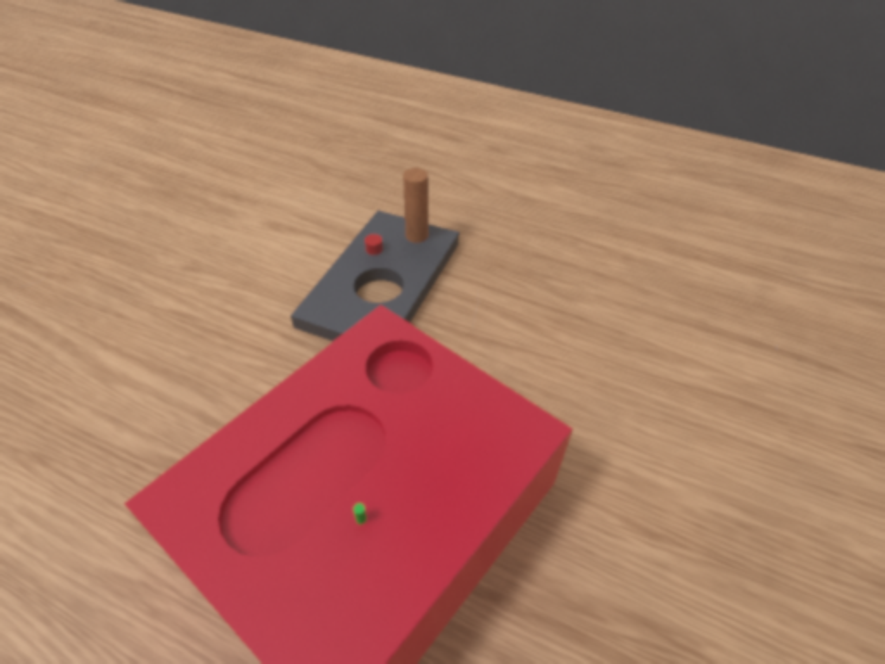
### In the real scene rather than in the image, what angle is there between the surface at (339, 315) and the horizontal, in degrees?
0

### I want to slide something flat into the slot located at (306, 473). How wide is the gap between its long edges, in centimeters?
4

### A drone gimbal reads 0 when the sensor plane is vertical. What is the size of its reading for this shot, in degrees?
48

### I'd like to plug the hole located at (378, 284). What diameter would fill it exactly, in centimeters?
3

